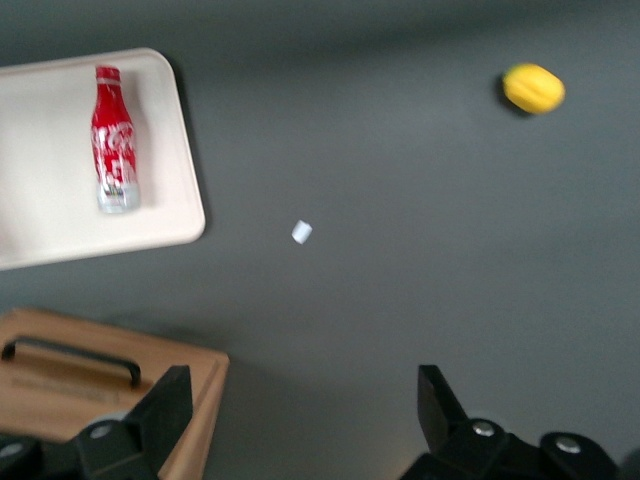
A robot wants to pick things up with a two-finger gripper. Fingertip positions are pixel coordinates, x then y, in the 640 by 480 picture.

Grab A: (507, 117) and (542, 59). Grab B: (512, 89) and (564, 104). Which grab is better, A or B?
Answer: A

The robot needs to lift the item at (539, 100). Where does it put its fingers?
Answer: [[527, 118], [530, 62]]

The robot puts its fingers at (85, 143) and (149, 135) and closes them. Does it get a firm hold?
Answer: Yes

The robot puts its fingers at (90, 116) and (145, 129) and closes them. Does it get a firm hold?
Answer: Yes

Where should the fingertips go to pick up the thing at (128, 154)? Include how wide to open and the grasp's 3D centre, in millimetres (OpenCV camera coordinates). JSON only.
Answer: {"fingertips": [[90, 143], [145, 143]], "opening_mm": 75, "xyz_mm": [-287, -135, 531]}

